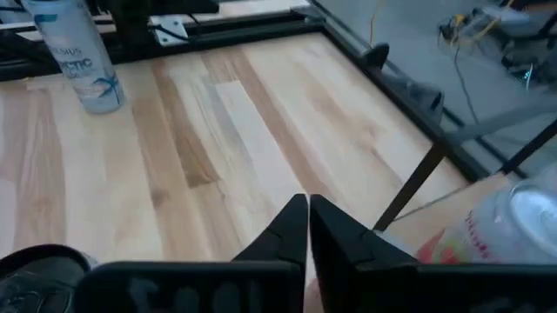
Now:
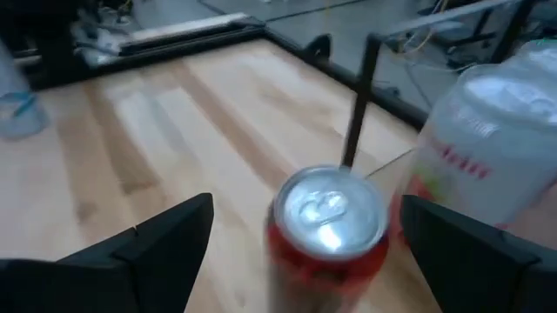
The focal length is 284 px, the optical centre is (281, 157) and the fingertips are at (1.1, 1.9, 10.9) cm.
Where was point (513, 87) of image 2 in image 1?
[554, 211]
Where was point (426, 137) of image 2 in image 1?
[468, 225]
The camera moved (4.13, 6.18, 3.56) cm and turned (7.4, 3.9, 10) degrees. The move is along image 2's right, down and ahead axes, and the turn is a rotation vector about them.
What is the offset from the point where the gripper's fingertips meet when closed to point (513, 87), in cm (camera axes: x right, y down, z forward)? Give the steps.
Same point in image 1: (554, 211)
Lens distortion: small
Corrected for the turn = (554, 211) rotated by (-7.4, -3.9, -10) degrees = (532, 200)
Parallax in y = 200 - 87 = 113 px
Pixels from centre = 200 - 157 = 43 px
Depth = (focal length * move down - pixels from centre * move ahead) / parallax = (284 * 6.18 - 43 * 3.56) / 113 = (1755.12 - 153.08) / 113 = 1602.04 / 113 = 14.2 cm
Right of the camera = (x - centre x) * depth / focal length = (513 - 281) * 14.2 / 284 = 11.6 cm
Down from the camera = (y - centre y) * depth / focal length = (87 - 157) * 14.2 / 284 = -3.5 cm
From the fingertips = (right, down, depth) - fingertips = (11.6, -3.5, 14.2) - (1.1, 1.9, 10.9) = (10.5, -5.4, 3.3) cm
Is that point where the fingertips would close? no
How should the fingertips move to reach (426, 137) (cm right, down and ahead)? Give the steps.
Same point in image 1: (468, 225)
Lens distortion: small
Corrected for the turn = (468, 225) rotated by (-7.4, -3.9, -10) degrees = (459, 229)
Parallax in y = 229 - 137 = 92 px
Pixels from centre = 229 - 157 = 72 px
Depth = (focal length * move down - pixels from centre * move ahead) / parallax = (284 * 6.18 - 72 * 3.56) / 92 = (1755.12 - 256.32) / 92 = 1498.8 / 92 = 16.3 cm
Right of the camera = (x - centre x) * depth / focal length = (426 - 281) * 16.3 / 284 = 8.3 cm
Down from the camera = (y - centre y) * depth / focal length = (137 - 157) * 16.3 / 284 = -1.1 cm
From the fingertips = (right, down, depth) - fingertips = (8.3, -1.1, 16.3) - (1.1, 1.9, 10.9) = (7.2, -3.0, 5.4) cm
Is that point where the fingertips would close? no
